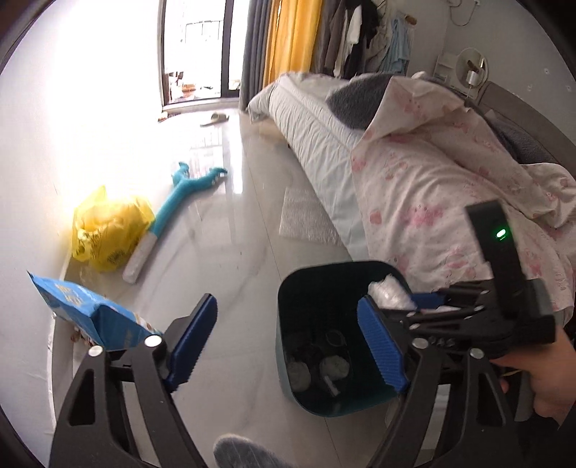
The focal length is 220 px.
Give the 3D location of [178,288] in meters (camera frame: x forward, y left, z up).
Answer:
(0.580, 0.315, -0.144)

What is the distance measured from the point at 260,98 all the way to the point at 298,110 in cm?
52.3

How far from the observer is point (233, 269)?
0.65 metres

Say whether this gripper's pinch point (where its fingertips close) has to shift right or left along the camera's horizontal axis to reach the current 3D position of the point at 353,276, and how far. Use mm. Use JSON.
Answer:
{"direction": "right", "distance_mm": 114}

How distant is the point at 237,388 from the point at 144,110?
1.79 metres

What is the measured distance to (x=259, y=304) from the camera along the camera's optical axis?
1.915ft

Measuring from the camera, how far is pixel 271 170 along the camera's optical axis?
3.406 feet

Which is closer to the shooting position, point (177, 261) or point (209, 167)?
point (177, 261)

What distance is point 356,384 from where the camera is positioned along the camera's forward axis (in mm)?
424

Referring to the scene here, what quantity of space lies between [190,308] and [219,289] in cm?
10.2

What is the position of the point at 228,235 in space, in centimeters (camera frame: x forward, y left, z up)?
(73.4, 19.5, 0.9)

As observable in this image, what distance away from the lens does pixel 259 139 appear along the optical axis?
4.216 ft

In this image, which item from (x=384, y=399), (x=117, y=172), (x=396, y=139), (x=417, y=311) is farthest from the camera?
(x=117, y=172)

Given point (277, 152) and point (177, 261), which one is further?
point (277, 152)

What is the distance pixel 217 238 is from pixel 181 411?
54.4 centimetres

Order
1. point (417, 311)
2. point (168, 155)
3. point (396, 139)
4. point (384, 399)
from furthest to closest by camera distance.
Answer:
point (168, 155)
point (396, 139)
point (384, 399)
point (417, 311)

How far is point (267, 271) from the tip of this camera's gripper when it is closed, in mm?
534

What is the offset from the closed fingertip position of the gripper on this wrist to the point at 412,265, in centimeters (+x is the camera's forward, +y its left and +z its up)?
(18.3, -20.2, -0.8)

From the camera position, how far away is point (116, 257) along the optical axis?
1.796 feet

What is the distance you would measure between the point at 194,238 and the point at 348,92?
630 mm

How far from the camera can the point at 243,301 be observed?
1.916 feet

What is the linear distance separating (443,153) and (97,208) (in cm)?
96.0

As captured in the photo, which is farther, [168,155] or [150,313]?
[168,155]

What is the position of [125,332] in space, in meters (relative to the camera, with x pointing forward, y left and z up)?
(0.308, 0.304, -0.177)

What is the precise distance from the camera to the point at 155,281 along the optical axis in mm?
580

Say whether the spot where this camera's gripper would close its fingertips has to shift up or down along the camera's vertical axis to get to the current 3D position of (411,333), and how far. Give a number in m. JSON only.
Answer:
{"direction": "down", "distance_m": 0.034}

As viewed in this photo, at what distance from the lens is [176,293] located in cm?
56.8
